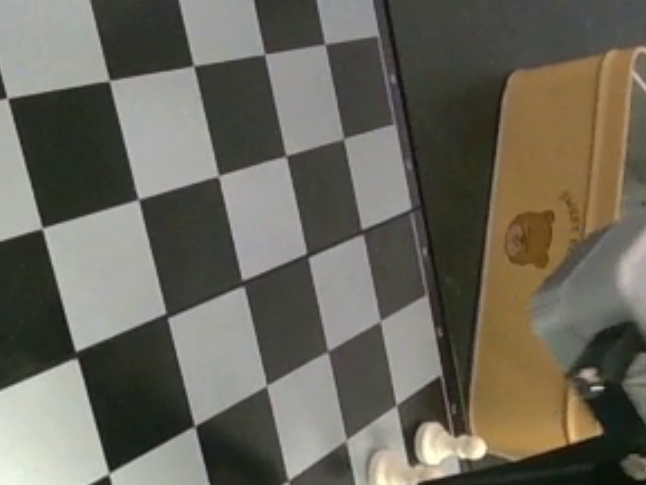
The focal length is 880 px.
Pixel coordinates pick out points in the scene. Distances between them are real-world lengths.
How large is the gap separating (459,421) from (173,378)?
0.502ft

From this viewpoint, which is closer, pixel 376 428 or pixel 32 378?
pixel 32 378

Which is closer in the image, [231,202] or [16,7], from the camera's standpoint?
[16,7]

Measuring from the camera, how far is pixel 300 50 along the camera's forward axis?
0.288 m

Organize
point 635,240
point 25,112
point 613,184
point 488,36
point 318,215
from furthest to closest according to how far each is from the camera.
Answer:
point 488,36 → point 613,184 → point 318,215 → point 25,112 → point 635,240

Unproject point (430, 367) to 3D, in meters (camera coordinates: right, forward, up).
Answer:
(0.039, 0.336, -0.047)

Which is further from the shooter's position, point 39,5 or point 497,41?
point 497,41

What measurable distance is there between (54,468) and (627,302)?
0.431ft

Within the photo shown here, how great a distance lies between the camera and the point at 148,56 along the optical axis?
236mm

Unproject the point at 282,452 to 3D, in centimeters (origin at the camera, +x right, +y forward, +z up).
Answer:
(-1.3, 26.7, -6.5)

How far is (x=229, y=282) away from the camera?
0.255 m

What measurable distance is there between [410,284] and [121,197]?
13.5 cm

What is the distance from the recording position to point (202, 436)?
0.241m

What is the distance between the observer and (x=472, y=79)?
0.406m

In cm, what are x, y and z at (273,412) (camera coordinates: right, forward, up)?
(-1.5, 26.6, -5.2)

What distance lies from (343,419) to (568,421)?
0.110m

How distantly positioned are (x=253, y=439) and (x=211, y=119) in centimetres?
9.4

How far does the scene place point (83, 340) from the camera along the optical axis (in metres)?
0.213

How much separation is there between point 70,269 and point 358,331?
12.0 cm

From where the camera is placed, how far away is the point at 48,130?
0.209 m

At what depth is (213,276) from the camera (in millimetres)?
250

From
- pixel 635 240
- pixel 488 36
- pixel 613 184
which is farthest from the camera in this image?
pixel 488 36

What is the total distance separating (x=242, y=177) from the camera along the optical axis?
26.2 centimetres
